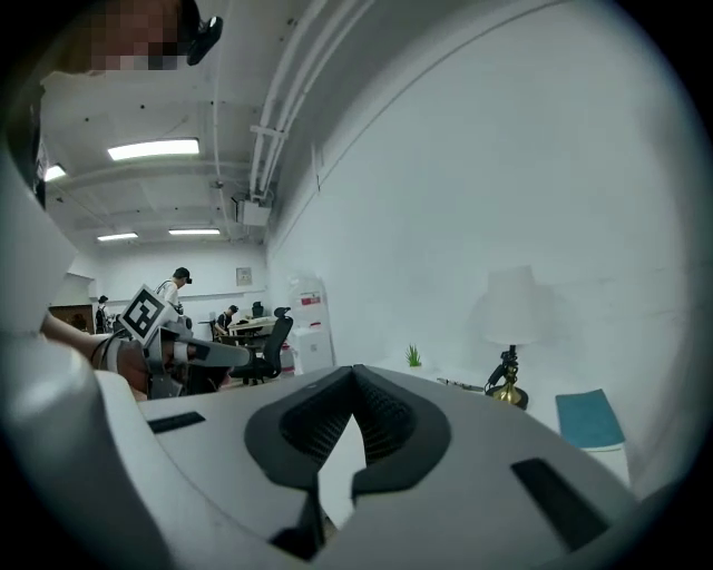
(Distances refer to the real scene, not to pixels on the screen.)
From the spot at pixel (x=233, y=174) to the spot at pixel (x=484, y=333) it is 151.8 inches.
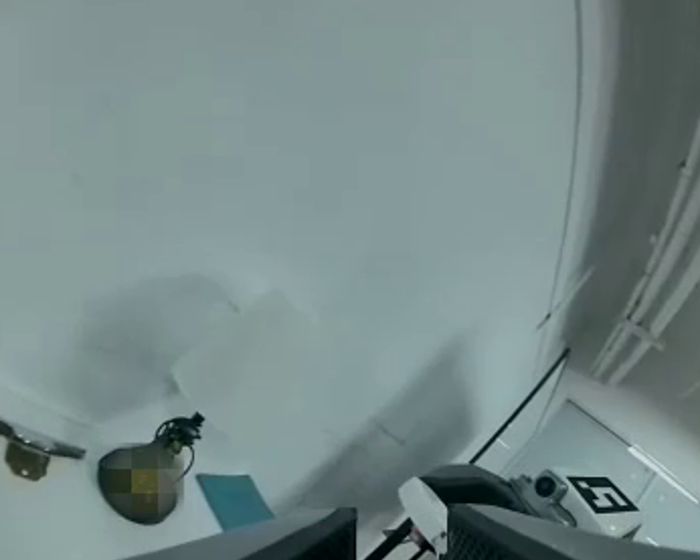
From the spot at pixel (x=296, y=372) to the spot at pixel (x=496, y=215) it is 27.9 inches.
